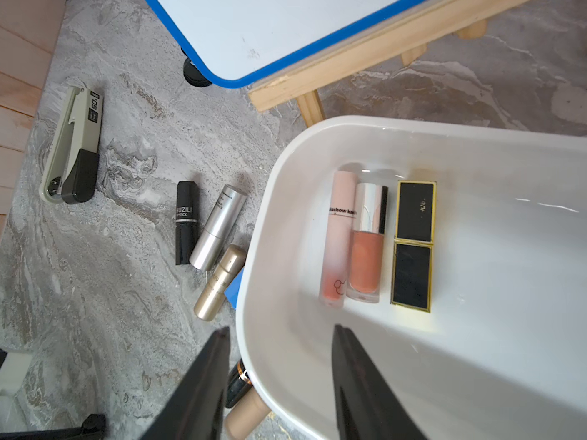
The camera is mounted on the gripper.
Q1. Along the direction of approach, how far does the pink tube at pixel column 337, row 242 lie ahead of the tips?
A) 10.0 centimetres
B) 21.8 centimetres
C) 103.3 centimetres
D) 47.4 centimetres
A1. A

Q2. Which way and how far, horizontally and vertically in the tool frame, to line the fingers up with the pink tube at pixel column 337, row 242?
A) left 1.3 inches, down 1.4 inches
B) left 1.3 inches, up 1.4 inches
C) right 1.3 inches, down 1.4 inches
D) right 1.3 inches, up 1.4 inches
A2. C

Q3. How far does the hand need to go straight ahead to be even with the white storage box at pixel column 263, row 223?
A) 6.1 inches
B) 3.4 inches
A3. B

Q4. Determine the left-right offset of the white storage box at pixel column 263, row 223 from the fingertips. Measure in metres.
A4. left 0.019 metres

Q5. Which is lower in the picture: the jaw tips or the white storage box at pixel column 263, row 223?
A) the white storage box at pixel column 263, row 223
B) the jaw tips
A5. B

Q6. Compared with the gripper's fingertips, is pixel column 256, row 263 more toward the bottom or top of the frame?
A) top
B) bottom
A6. A

